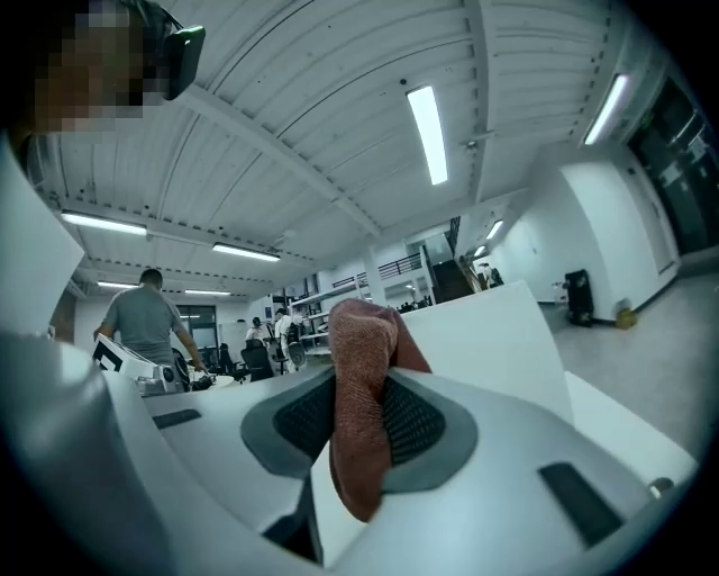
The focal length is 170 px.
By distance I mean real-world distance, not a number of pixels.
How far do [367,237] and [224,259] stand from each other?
3.111 meters

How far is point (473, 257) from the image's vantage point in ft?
14.376

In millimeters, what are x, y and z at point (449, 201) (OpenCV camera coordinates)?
(1700, -1547, 2835)

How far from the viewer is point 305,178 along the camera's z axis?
1637 millimetres

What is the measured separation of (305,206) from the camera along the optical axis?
7.684ft

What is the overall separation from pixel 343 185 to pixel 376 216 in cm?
104.3

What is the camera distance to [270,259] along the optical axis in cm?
281.7

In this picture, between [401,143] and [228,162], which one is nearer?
[228,162]

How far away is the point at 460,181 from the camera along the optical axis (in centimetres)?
230.8

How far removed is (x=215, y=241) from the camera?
7.316ft

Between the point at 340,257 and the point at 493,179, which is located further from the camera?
the point at 340,257

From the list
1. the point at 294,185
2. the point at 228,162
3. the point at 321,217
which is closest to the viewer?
the point at 228,162

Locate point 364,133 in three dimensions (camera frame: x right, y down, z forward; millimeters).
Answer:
(41, -1549, 1417)

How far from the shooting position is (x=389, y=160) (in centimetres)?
181.7

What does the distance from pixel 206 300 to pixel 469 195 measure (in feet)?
22.031

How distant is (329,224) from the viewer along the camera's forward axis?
115.99 inches

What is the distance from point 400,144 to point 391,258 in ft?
13.260
